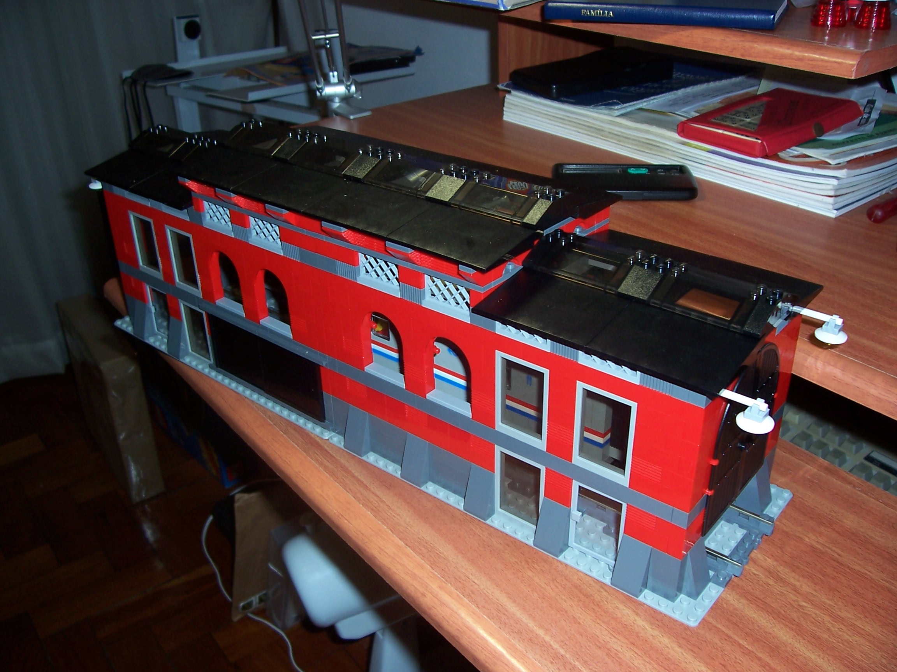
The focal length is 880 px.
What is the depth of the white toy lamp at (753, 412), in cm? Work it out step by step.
Edges: (719, 392), (772, 429)
True size ≈ 2.8 cm
Apparent size = √((772 - 719)² + (429 - 392)²) = 65 px
Distance from the camera = focal length · true size / apparent size = 880 · 2.8 / 65 = 37.9 cm
